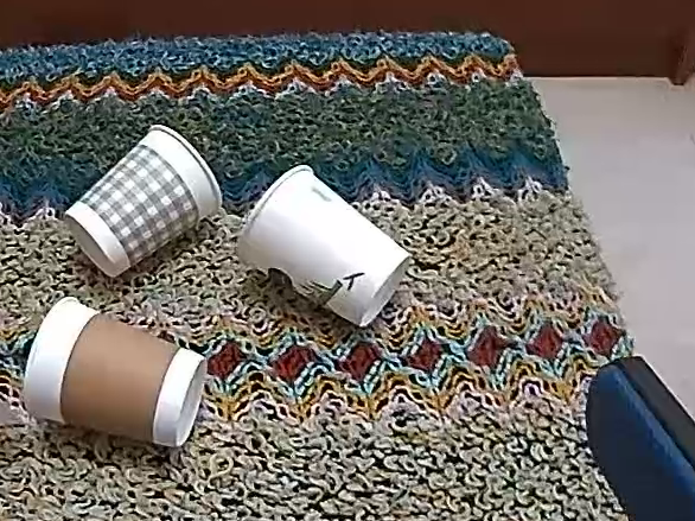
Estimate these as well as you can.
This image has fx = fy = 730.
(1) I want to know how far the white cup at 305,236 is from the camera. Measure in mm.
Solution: 420
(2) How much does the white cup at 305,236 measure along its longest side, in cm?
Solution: 9.4
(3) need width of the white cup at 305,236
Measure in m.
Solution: 0.058
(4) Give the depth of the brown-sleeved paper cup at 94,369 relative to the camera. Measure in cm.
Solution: 35.4
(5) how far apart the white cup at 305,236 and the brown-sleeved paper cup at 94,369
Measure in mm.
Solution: 142
